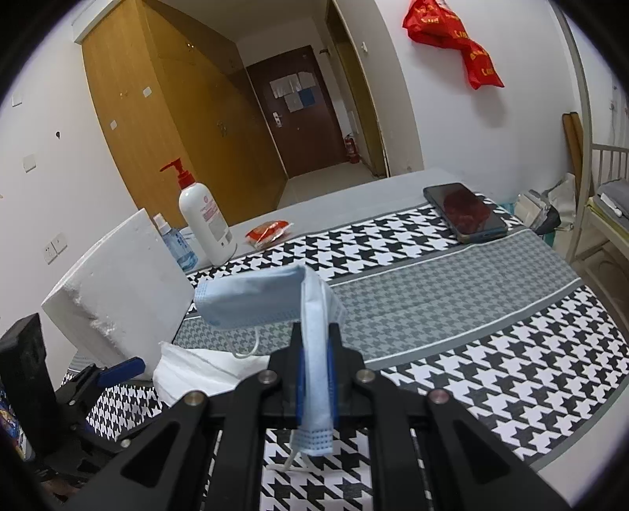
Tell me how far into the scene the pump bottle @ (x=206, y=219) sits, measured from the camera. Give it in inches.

14.2in

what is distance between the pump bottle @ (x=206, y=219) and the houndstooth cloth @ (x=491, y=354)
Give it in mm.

412mm

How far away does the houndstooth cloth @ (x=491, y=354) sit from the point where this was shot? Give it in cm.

14.3cm

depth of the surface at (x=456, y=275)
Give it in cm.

21.9cm

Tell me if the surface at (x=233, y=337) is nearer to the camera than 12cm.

Nope

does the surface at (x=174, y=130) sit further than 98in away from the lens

Nope

